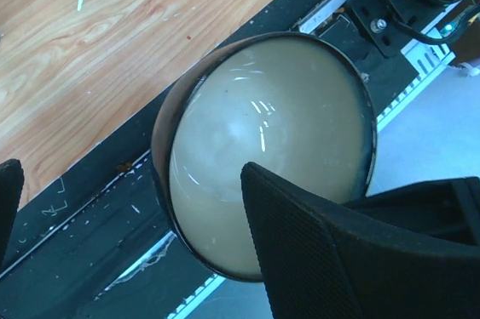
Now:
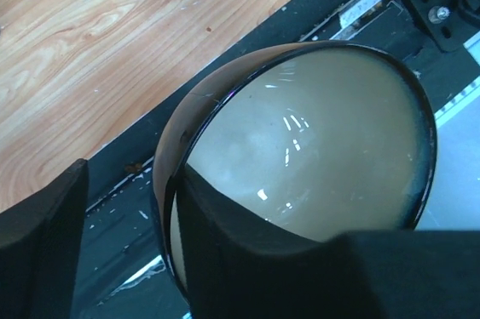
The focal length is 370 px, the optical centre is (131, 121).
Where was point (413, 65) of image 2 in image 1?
[361, 67]
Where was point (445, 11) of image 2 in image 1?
[383, 22]
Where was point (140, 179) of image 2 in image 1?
[131, 175]
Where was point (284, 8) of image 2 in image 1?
[251, 21]
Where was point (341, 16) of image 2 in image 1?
[300, 27]
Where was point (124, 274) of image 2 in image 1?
[119, 268]
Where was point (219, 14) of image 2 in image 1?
[197, 25]
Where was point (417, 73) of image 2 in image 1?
[365, 74]
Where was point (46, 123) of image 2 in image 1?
[43, 123]
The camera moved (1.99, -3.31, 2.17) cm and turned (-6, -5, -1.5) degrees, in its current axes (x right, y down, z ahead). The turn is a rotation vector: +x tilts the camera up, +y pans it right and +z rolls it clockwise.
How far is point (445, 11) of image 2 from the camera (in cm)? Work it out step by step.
Match in image 1: (383, 22)
Lens distortion: too large to triangulate
Estimated depth ≈ 29.0 cm
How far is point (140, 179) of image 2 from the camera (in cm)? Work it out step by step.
Match in image 1: (131, 175)
Lens distortion: small
Corrected for the turn = (131, 175) rotated by (6, 5, 1.5) degrees = (162, 136)
Shift in y = 136 − 179 = -43 px
Pixels from centre = 136 − 121 = 15 px
Depth = (focal length × move down − pixels from centre × move ahead) ÷ shift = (370 × (-3.31) − 15 × 2.17) ÷ (-43) = (-1224.7 − 32.55) ÷ (-43) = -1257.25 ÷ (-43) = 29.2 cm
